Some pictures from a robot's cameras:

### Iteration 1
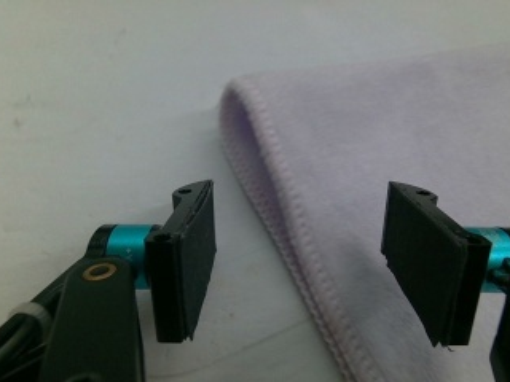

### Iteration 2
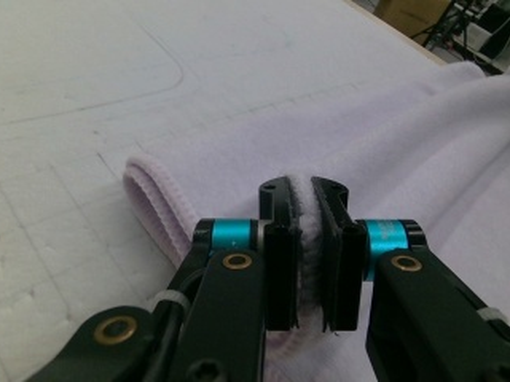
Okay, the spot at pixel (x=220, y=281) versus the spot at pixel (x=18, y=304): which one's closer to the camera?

Should be the spot at pixel (x=220, y=281).

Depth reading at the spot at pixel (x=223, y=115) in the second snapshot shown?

It's roughly 208 mm from the lens.

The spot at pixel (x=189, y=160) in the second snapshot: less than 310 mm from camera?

Yep.

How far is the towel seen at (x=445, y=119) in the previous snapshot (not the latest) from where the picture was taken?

About 168 mm.

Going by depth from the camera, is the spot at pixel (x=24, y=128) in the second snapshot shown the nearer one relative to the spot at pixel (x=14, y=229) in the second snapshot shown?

Nope.

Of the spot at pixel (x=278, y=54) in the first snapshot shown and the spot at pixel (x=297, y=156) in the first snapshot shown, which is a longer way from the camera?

the spot at pixel (x=278, y=54) in the first snapshot shown

